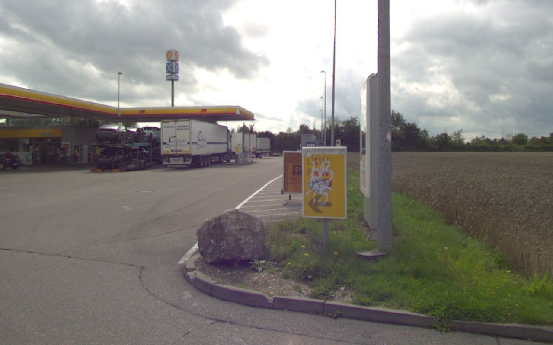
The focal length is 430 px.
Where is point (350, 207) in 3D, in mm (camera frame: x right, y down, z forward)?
(1015, 465, 6053)

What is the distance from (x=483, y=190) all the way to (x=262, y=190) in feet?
30.2

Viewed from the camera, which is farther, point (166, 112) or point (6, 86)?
point (166, 112)

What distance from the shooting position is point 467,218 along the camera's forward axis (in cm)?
841

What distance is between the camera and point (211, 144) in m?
40.9

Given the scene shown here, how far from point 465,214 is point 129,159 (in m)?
31.3

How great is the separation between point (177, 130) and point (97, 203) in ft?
73.5

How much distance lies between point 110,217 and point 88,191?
7.85 meters

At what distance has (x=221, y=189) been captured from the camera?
1718cm

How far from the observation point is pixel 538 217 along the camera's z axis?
23.7 ft

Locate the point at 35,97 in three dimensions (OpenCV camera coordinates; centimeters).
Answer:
(-1754, -531, 3059)

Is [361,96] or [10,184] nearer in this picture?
[361,96]

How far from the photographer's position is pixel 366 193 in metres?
7.64

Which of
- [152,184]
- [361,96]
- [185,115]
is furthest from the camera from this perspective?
[185,115]

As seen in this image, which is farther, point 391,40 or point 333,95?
point 333,95

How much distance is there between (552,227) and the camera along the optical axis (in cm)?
682

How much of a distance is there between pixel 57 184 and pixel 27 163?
24838 mm

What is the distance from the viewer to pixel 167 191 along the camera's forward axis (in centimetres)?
1599

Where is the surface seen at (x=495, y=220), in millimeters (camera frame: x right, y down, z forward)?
(3496, 732, 7067)

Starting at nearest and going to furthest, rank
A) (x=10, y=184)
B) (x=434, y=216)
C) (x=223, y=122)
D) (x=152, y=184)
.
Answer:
(x=434, y=216) < (x=152, y=184) < (x=10, y=184) < (x=223, y=122)

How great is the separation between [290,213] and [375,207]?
2.99m

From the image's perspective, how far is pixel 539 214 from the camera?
7.22m

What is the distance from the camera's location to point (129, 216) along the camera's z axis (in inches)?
395
